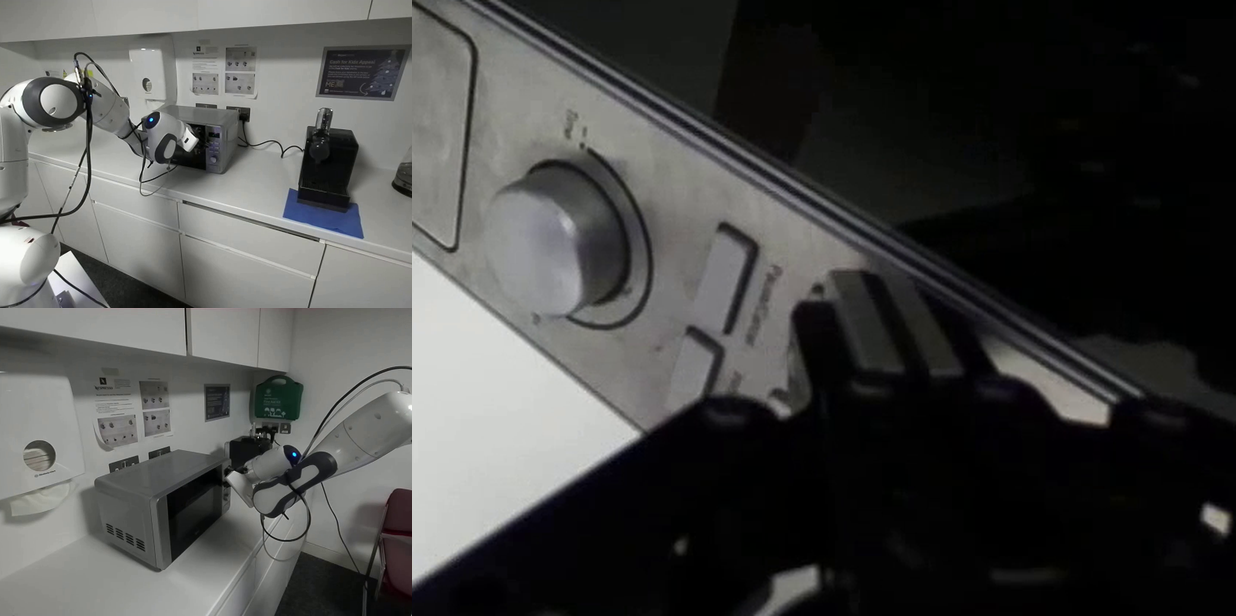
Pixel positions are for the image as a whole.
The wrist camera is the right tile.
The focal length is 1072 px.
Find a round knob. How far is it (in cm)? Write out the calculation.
Position in the image: (557, 242)
Edge pixels: (519, 178), (602, 304)
Apparent span = √((602 − 519)² + (304 − 178)²) = 151 px
Real span ≈ 3.1 cm
Distance from the camera = focal length × real span ÷ apparent span = 1072 × 3.1 ÷ 151 = 22.0 cm
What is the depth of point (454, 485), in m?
0.442
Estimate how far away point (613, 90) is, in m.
0.205
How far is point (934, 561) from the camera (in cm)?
9.3
